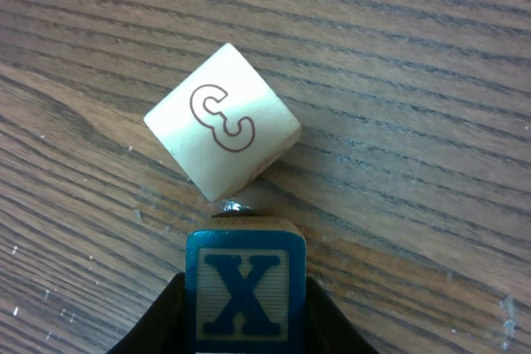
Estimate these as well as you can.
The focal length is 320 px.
Along the approach direction, how far must the gripper still advance to reach the white picture cube located at (x=225, y=127) (m)?
about 0.007 m

Tool frame: the white picture cube located at (x=225, y=127)'s up/down offset from the tool axis (m)?
0.049 m up

depth of the blue-faced cube located at (x=245, y=255)
Give it in m.
about 0.076 m

